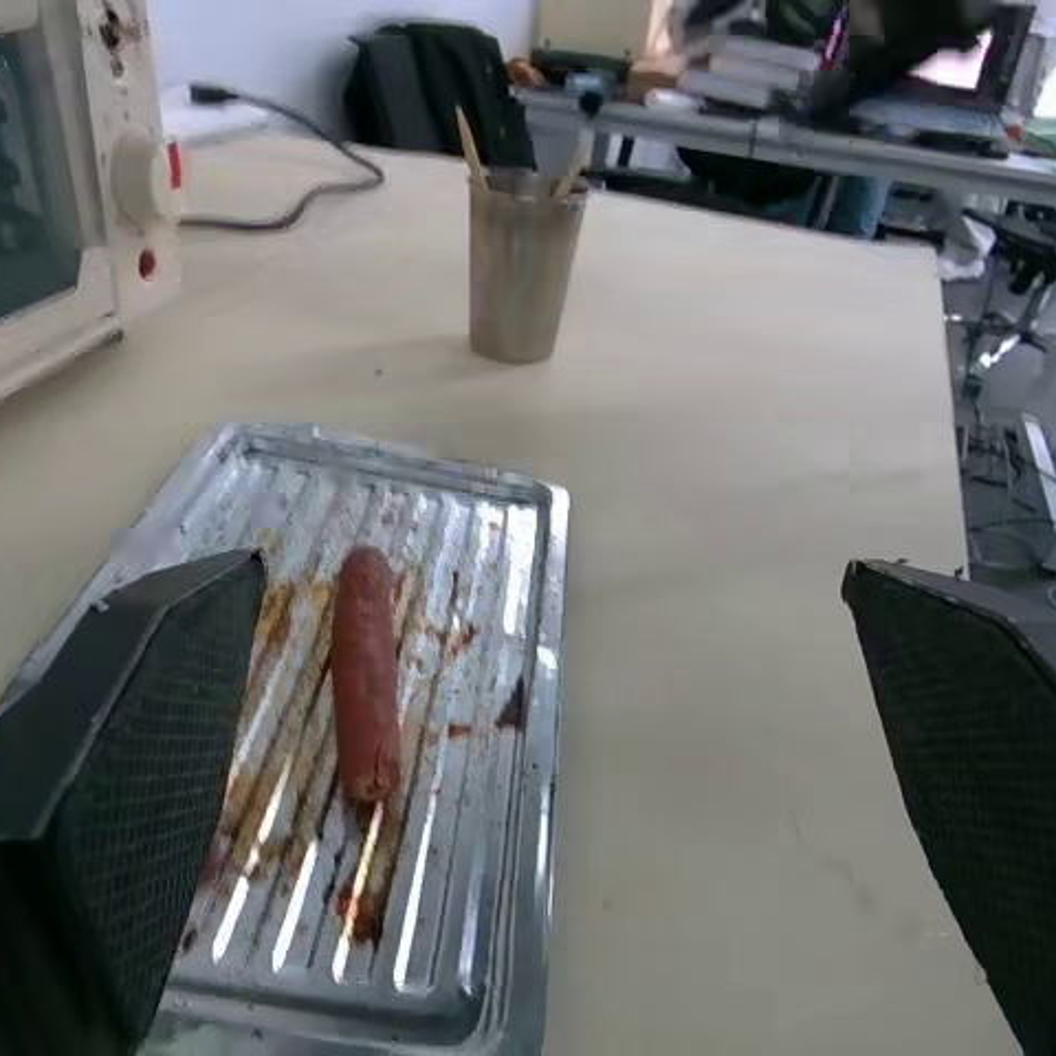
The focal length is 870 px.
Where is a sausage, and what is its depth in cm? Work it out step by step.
Pixel: (361, 628)
Edge pixels: (332, 678), (394, 674)
Size in pixels = sqrt((394 - 332)^2 + (678 - 674)^2) = 62 px
Actual size: about 1.7 cm
Distance = focal length * actual size / size in pixels = 870 * 1.7 / 62 = 23.9 cm
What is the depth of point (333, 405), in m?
0.40
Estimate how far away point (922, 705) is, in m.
0.09
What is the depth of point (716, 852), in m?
0.22
